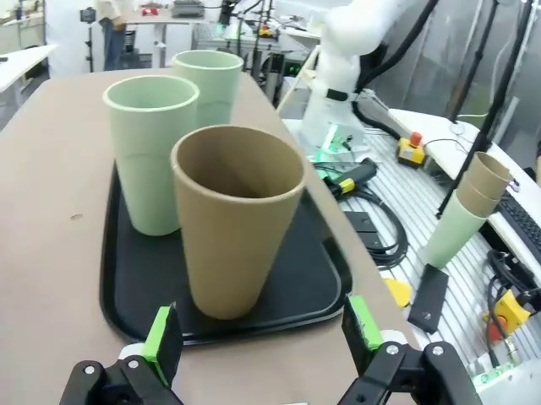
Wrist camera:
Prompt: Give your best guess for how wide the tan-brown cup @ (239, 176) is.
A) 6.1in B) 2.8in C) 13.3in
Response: B

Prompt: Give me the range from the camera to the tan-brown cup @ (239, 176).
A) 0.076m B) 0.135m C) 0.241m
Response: C

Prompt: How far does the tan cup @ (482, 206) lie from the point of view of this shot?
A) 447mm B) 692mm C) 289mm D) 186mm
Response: A

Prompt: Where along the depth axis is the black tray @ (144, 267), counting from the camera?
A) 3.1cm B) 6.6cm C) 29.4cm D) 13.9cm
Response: C

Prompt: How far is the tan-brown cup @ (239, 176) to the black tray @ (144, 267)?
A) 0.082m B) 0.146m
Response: B

